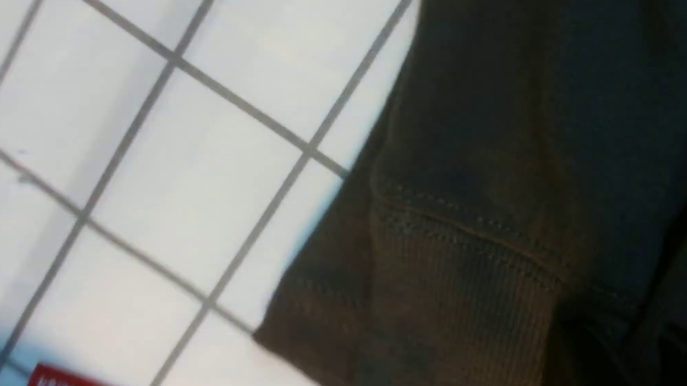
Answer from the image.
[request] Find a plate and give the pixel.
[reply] No plate in this image.
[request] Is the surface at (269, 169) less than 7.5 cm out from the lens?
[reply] No.
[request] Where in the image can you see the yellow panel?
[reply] Not in view.
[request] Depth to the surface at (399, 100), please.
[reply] About 13.2 cm.
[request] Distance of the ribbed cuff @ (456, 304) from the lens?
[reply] About 12.3 cm.
